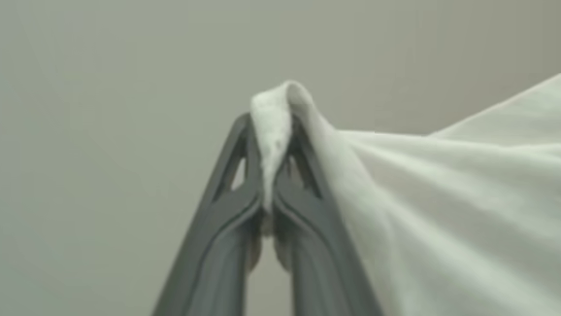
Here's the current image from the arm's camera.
[INFO] depth reading for the surface at (7, 229) (inches): 15.3
[INFO] the surface at (6, 124) depth (inches): 14.4
[INFO] Distance (the surface at (226, 33), the surface at (53, 101)) (inches): 6.0
